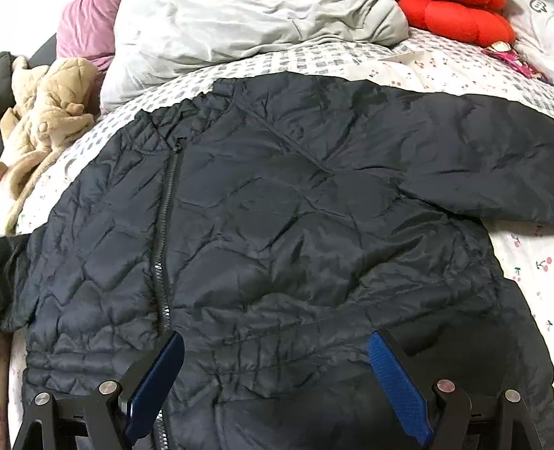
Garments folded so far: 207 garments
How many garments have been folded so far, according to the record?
207 garments
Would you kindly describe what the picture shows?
A dark quilted jacket with a front zipper lies spread out on patterned bedding, with a plush toy and other soft items behind it and two gripper fingers in the foreground.
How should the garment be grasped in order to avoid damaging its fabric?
Gently, without snagging the fabric
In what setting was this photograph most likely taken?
On a bed
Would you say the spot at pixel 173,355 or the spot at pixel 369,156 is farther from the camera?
spot at pixel 369,156
